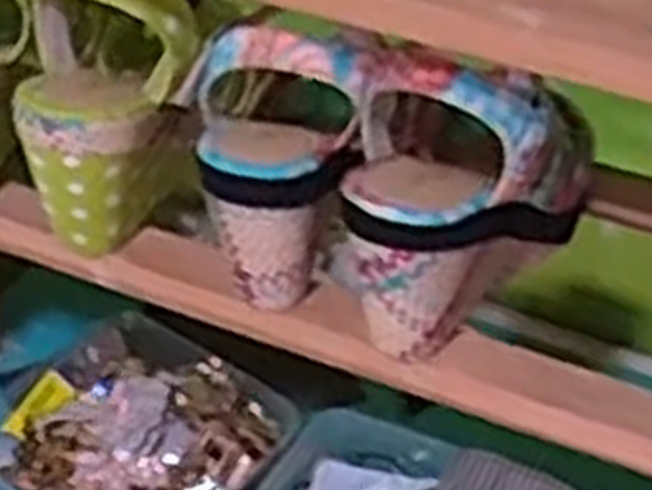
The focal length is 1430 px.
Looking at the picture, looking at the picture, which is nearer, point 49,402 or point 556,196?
point 556,196

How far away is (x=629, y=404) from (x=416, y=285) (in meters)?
0.115

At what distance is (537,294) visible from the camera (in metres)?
1.052

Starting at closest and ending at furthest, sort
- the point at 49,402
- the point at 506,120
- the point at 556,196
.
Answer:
the point at 506,120 → the point at 556,196 → the point at 49,402

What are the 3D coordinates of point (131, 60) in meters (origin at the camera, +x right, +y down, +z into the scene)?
(-0.106, -0.100, 0.781)

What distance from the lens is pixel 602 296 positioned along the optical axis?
1.035 meters

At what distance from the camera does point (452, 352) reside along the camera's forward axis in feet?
2.161

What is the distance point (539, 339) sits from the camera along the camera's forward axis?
1.067 meters

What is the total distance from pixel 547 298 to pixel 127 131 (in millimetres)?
475

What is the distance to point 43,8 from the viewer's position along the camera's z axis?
69.3 centimetres

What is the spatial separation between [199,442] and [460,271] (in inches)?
11.35

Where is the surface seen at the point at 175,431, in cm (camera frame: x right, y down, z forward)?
(-9.1, 11.3, 86.0)

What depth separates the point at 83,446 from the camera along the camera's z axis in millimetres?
851

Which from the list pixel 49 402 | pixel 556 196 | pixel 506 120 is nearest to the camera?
pixel 506 120

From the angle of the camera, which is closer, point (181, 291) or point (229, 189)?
point (229, 189)

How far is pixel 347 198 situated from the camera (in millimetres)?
611

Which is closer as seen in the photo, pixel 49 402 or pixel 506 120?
pixel 506 120

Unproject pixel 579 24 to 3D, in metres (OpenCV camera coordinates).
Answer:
(0.093, -0.080, 0.529)

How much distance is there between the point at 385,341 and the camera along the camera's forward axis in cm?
65.9

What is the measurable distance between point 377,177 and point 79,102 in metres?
0.148

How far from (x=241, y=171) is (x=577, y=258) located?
46.0 centimetres

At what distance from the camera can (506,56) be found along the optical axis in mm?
545

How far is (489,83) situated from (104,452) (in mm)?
373
